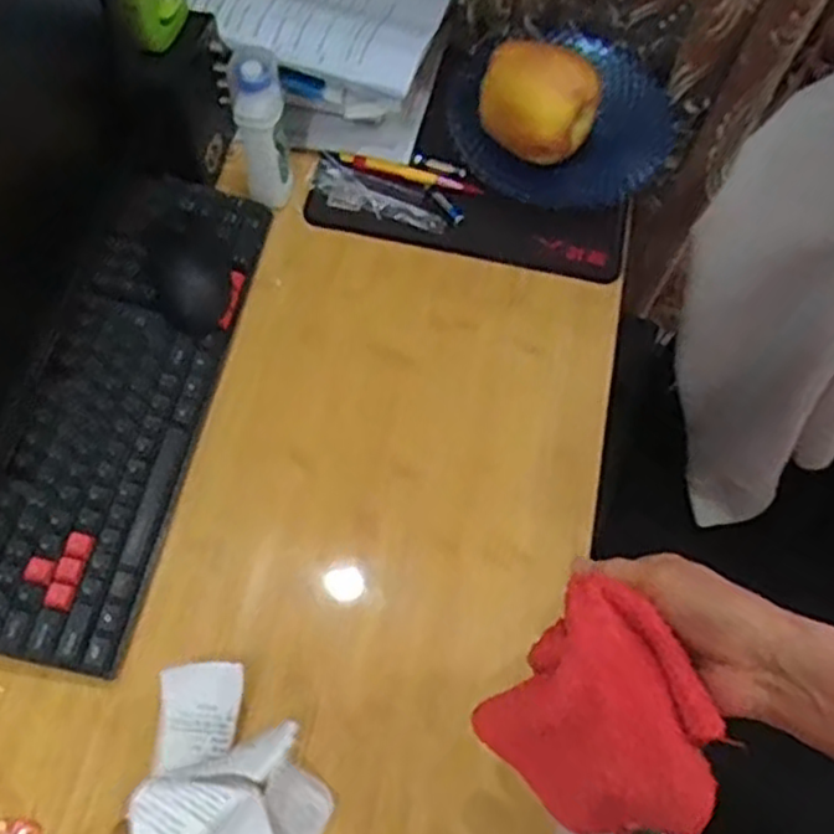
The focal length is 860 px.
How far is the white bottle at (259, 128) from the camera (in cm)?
73.8
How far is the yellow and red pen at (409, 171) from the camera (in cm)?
81.4
